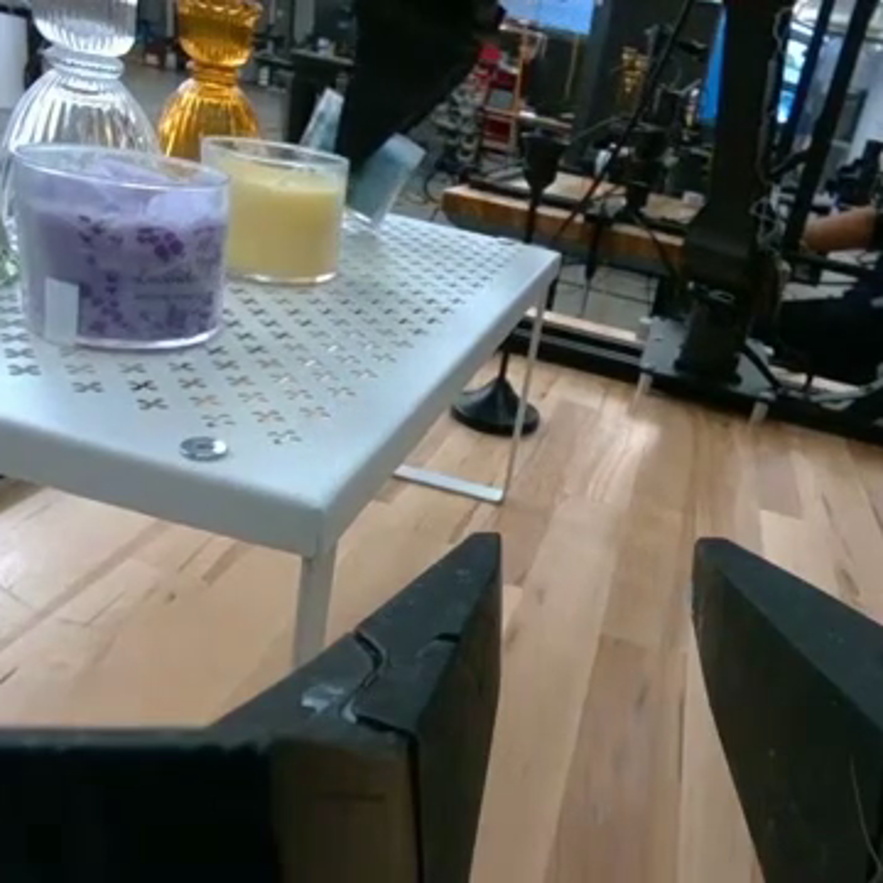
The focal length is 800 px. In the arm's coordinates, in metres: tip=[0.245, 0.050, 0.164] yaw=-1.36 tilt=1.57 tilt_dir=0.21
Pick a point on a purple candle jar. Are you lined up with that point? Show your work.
Purple candle jar: at (116, 241)
Spot straight below the gripper: below the image
Offset right in the image ≈ -0.126 m
Offset up in the image ≈ 0.116 m
Image right, in the arm's axes = (cos(yaw), sin(yaw)) = (cos(-1.36), sin(-1.36)) = (0.209, -0.978)
Image up, in the arm's axes = (-sin(yaw), cos(yaw)) = (0.978, 0.209)
Move = offset right × image right + offset up × image up = -0.126 × (0.209, -0.978) + 0.116 × (0.978, 0.209) = (0.087, 0.147) m
Target = tip + move = (0.245, 0.050) + (0.087, 0.147) = (0.332, 0.197) m
Distance to move = √(0.087² + 0.147²) = 0.171 m
Lined up (within 0.02 m)? 0.171 ≥ 0.02, so no
